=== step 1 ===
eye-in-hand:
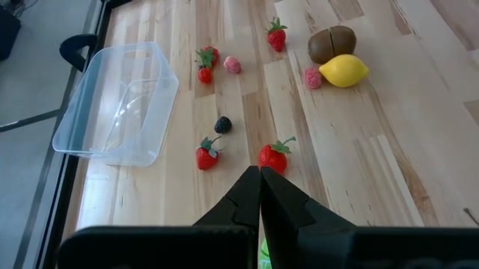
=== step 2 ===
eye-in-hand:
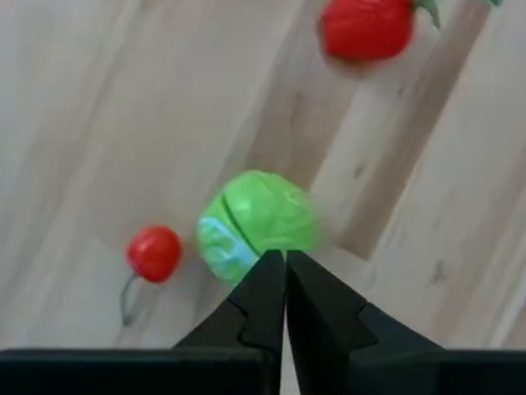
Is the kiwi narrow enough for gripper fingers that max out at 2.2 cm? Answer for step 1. No
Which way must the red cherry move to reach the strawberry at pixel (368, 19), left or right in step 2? right
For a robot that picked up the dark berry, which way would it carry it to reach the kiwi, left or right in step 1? right
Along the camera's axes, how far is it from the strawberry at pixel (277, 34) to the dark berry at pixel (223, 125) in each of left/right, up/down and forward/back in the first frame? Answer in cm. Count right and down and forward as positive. -8.3, +14.6, -3.1
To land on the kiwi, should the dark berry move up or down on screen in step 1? up
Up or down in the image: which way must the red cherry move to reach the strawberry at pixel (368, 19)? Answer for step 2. up
